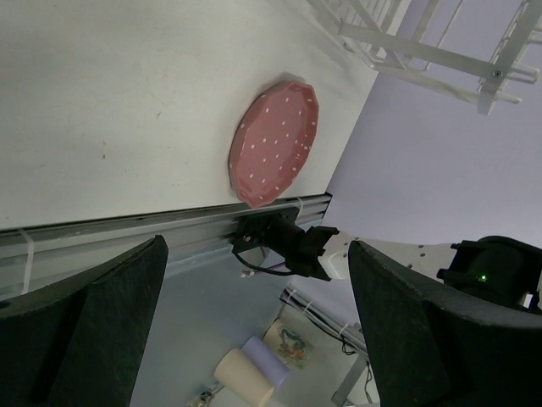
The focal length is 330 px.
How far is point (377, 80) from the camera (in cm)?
77.5
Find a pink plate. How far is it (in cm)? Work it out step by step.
Location: (275, 145)
Edges: (243, 201), (302, 83)
Size in the image = √((302 − 243)² + (201 − 83)²) = 132 px
Physical size ≈ 18.5 cm
Depth = focal length × physical size / size in the image = 330 × 18.5 / 132 = 46.2 cm
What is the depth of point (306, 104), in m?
0.507
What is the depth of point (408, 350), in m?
0.084
